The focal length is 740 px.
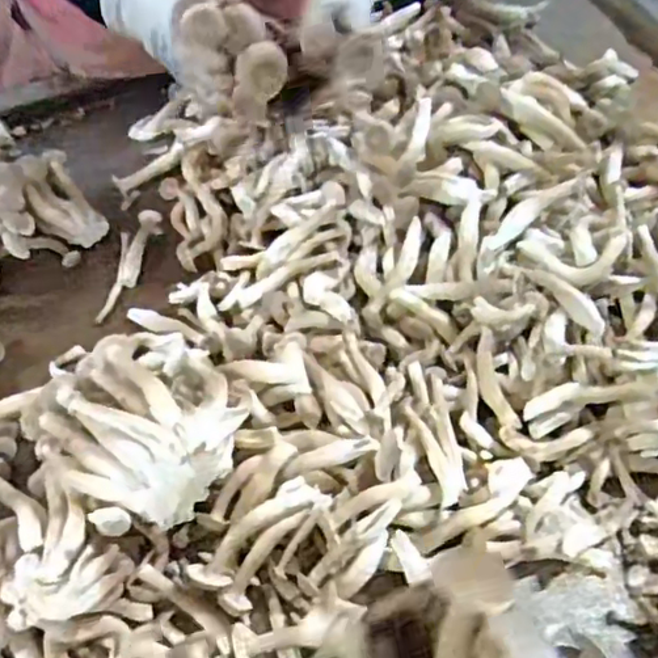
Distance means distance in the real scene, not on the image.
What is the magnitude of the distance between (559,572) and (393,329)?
236 millimetres

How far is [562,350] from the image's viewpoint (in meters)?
0.592

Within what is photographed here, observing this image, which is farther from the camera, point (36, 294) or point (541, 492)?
point (36, 294)

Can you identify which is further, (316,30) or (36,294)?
(36,294)

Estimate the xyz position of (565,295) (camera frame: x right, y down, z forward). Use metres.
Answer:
(0.192, -0.027, 0.609)

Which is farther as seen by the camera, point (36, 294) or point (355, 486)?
point (36, 294)

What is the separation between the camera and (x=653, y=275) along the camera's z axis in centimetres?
62.1

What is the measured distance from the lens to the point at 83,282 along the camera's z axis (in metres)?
0.724

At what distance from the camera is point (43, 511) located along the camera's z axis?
1.776 feet

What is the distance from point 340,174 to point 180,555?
0.377 m

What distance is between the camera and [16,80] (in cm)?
88.8

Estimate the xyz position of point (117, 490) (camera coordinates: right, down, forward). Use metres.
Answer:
(-0.149, 0.114, 0.515)

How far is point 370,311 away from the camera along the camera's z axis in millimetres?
642

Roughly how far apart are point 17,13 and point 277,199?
39.2 cm

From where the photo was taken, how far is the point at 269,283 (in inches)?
26.23

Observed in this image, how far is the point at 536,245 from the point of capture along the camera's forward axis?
635mm

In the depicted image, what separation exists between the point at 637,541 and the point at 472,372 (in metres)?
0.183

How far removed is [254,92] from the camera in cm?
61.1

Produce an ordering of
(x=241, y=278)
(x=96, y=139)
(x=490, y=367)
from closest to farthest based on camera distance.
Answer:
(x=490, y=367) < (x=241, y=278) < (x=96, y=139)

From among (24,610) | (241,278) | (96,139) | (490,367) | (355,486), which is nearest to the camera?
(24,610)

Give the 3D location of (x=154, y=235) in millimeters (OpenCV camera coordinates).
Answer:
(-178, -95, 755)

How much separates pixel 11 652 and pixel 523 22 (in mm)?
830

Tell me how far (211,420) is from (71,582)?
145 mm
